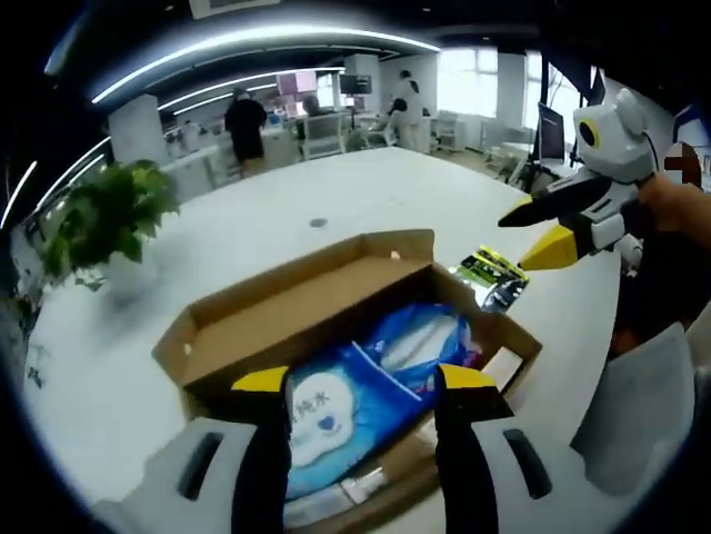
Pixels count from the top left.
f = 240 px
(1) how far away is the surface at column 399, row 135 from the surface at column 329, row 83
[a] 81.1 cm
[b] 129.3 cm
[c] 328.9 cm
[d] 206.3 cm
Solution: [c]
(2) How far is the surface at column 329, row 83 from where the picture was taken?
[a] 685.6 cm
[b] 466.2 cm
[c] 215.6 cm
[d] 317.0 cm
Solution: [b]
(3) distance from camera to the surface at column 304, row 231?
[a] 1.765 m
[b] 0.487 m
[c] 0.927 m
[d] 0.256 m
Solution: [b]
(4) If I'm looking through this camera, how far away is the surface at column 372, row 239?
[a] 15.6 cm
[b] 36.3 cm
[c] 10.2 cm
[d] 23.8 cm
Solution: [b]
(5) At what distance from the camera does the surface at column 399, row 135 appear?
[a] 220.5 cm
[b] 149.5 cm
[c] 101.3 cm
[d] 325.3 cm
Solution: [d]
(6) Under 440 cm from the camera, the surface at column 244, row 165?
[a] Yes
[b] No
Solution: [a]
